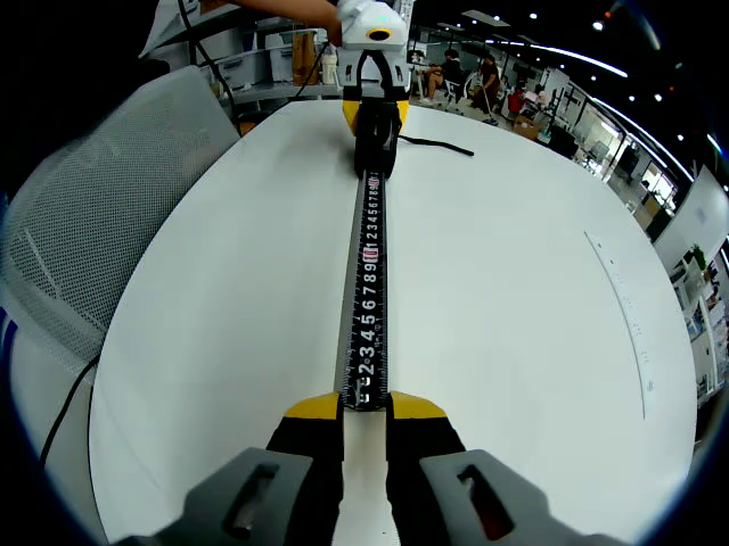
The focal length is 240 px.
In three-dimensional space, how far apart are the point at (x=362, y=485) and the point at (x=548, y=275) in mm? 236
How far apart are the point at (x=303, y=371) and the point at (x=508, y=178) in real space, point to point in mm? 369
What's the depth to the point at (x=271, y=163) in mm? 261
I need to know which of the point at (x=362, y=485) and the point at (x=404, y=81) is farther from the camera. point at (x=404, y=81)
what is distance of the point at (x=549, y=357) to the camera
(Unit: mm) 142
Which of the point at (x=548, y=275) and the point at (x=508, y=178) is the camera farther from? point at (x=508, y=178)
